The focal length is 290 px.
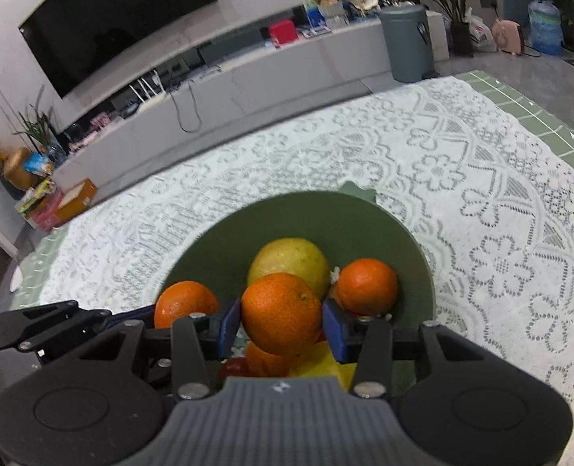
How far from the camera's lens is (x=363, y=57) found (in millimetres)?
1430

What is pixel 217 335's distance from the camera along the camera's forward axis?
97 millimetres

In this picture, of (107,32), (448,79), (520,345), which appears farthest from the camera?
(107,32)

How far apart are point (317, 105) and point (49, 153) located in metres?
1.966

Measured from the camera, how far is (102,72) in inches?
58.61

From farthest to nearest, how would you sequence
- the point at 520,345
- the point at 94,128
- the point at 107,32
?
1. the point at 94,128
2. the point at 107,32
3. the point at 520,345

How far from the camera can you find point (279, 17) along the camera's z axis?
58.12 inches

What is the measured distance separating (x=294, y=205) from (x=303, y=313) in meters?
0.127

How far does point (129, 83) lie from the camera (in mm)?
1589

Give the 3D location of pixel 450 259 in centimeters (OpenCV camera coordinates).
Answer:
(14.8, 2.4, 24.3)

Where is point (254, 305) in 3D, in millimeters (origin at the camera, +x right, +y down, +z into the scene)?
(-15, 33, 134)

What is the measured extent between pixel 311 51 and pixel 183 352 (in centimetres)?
167.7

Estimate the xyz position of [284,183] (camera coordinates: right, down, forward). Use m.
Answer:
(-0.004, -0.067, 0.399)

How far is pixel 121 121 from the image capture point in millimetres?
1609

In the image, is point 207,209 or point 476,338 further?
point 207,209

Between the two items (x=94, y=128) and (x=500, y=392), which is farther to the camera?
(x=94, y=128)

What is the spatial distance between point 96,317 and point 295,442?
16.4 cm

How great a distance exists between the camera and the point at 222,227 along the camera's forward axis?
25.1 centimetres

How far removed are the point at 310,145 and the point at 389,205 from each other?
0.183m

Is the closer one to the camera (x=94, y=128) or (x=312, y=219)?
(x=312, y=219)

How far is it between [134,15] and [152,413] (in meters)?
1.947

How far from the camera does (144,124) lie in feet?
5.172

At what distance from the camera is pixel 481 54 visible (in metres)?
1.376
